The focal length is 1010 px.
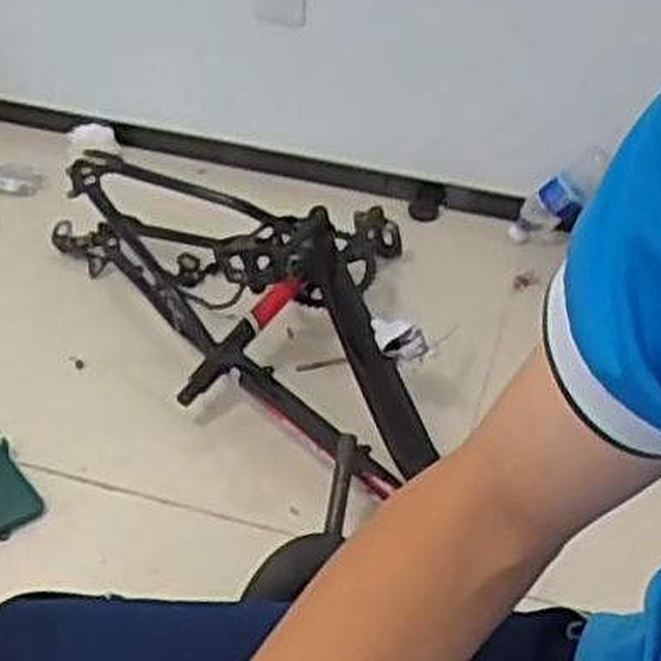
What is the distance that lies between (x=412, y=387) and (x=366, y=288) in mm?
182

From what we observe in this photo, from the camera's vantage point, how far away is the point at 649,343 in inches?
13.26

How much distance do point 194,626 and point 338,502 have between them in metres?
0.651

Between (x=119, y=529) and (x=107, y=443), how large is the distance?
157 millimetres

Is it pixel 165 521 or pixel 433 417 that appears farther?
pixel 433 417

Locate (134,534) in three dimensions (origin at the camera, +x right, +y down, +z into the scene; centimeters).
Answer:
(-24.6, 25.7, 126.9)

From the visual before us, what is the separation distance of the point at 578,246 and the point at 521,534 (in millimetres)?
130

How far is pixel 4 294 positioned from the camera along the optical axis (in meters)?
1.573

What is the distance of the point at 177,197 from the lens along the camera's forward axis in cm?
155.3

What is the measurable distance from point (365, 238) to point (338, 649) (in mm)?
1256

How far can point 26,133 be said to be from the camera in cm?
189.6

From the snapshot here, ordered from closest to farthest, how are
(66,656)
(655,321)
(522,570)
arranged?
(655,321), (522,570), (66,656)

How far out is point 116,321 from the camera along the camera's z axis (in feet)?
5.109

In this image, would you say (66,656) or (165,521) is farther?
(165,521)

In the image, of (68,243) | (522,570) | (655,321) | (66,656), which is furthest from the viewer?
(68,243)

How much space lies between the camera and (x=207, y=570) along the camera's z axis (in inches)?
49.02

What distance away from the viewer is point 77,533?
1.260 m

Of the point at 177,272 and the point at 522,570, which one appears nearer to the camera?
the point at 522,570

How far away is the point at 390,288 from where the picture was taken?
1.612 metres

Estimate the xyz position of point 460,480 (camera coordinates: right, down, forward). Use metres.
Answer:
(0.054, 0.063, 0.422)

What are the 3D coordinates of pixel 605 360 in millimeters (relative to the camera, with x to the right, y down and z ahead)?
(94, 10, 345)

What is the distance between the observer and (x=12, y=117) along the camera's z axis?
1.922 m
